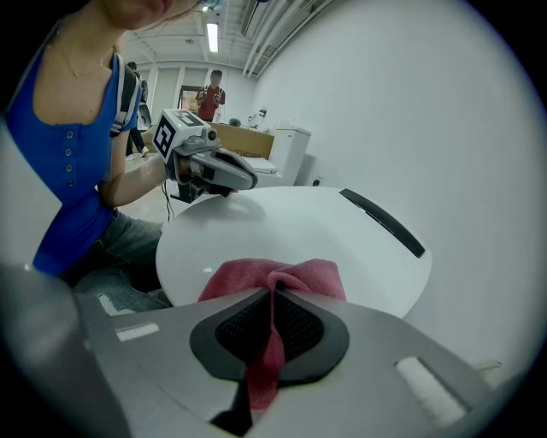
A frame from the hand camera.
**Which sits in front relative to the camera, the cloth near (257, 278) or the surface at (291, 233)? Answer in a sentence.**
In the depth comparison of the cloth near (257, 278) and the surface at (291, 233), the closer one is the cloth near (257, 278).

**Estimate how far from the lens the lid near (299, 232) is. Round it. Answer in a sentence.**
The depth of the lid near (299, 232) is 8 inches.

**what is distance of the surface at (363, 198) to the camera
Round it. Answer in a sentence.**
The depth of the surface at (363, 198) is 13 inches.

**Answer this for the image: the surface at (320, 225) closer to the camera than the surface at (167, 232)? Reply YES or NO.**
NO

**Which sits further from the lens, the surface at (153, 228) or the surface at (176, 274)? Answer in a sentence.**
Depth comparison of the surface at (176, 274) and the surface at (153, 228): the farther is the surface at (153, 228).

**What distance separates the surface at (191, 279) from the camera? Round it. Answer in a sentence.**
Measured from the camera, the surface at (191, 279) is 5 inches away.

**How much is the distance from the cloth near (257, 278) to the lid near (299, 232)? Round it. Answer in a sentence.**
The distance separating the cloth near (257, 278) and the lid near (299, 232) is roughly 4 inches.

